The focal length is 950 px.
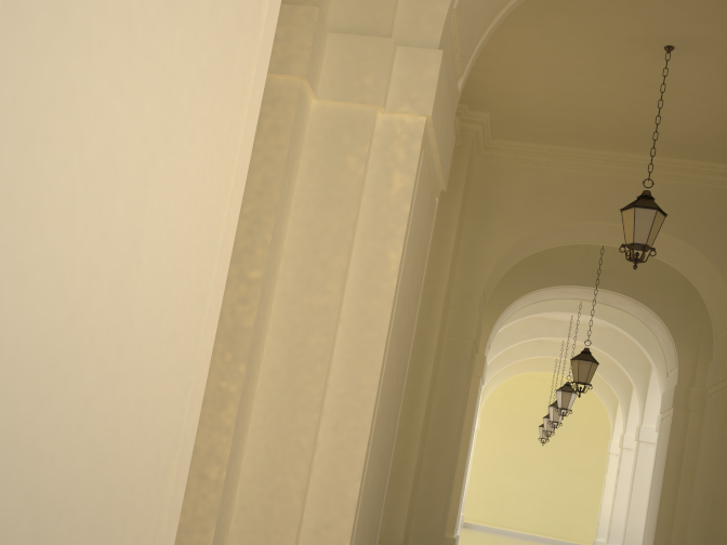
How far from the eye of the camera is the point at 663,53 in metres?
11.1

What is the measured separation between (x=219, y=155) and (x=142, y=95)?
50 cm

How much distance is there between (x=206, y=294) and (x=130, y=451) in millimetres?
543

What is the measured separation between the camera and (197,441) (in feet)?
17.3

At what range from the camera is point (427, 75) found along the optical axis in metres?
5.96

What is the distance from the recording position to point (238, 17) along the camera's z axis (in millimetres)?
2439

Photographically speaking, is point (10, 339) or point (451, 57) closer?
point (10, 339)

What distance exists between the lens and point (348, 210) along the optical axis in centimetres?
577

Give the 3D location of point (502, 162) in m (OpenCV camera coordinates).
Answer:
(2.09, -1.63, 14.68)

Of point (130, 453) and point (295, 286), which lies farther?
point (295, 286)

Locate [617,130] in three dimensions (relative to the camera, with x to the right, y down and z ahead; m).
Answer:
(3.48, -1.93, 13.46)

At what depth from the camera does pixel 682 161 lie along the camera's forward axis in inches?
554

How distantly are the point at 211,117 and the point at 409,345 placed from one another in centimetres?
459

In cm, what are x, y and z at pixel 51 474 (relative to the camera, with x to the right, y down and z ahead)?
(-59, 38, 174)

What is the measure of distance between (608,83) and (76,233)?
11195mm

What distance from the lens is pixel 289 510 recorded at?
17.7 feet

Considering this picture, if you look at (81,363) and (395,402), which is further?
(395,402)

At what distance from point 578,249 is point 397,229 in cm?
1355

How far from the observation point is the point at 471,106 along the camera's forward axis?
13519mm

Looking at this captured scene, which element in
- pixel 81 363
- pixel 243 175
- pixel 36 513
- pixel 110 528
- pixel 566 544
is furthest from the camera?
pixel 566 544

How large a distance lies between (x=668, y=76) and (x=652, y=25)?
123 centimetres

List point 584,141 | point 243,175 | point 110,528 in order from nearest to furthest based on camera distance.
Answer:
point 110,528
point 243,175
point 584,141

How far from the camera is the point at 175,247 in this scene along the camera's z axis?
2214 mm
